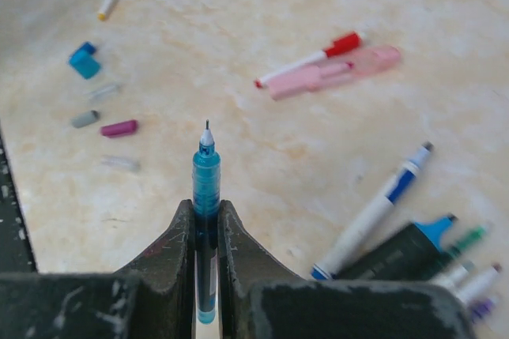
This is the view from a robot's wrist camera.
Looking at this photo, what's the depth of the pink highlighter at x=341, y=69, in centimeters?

31.3 centimeters

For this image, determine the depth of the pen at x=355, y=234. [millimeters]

254 millimeters

